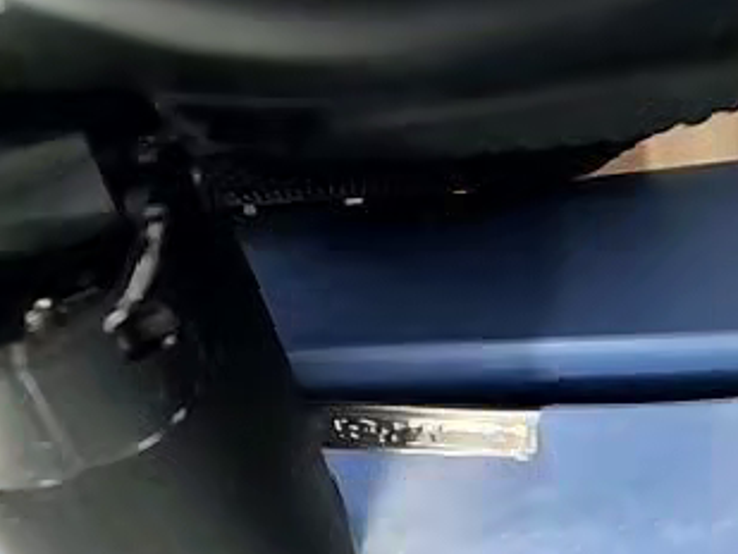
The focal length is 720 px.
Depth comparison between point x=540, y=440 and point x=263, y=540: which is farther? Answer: point x=540, y=440
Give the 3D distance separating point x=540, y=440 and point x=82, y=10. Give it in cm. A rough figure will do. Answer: 8 cm
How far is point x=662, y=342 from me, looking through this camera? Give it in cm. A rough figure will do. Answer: 10 cm
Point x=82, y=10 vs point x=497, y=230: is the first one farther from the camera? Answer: no
